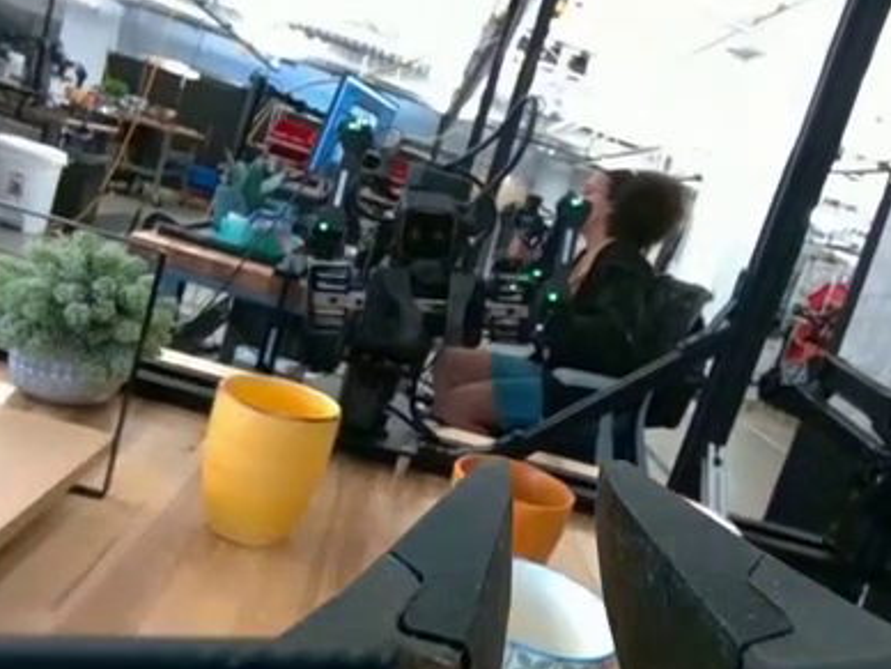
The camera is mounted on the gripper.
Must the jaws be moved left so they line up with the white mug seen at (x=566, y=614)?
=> no
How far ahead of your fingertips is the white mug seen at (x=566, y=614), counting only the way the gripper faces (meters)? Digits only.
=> 0.205
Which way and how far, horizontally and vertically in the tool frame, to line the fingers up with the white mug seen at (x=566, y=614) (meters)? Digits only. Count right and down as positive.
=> [0.023, 0.184]
